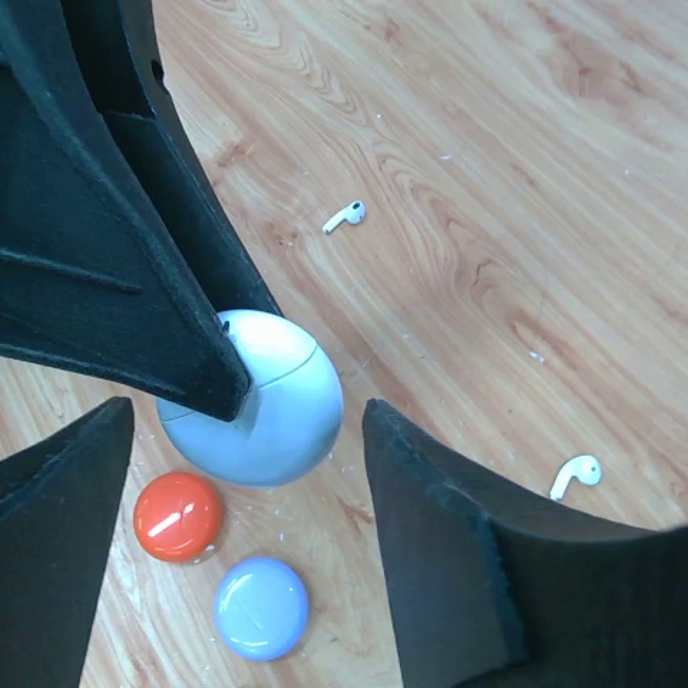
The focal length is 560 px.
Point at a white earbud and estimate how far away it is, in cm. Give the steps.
Position in the image: (582, 466)
Endpoints: (554, 484), (600, 464)
Apparent size = sqrt((600 - 554)^2 + (484 - 464)^2) = 50 px
Physical size ≈ 2.8 cm
Depth = focal length * physical size / apparent size = 560 * 2.8 / 50 = 31.4 cm
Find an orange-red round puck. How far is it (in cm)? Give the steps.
Position in the image: (178, 509)
Endpoints: (177, 472), (177, 561)
Apparent size = 561 - 472 = 89 px
Physical size ≈ 4.8 cm
Depth = focal length * physical size / apparent size = 560 * 4.8 / 89 = 30.2 cm
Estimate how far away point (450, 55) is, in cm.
45.6
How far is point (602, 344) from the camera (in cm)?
34.4
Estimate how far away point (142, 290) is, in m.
0.121
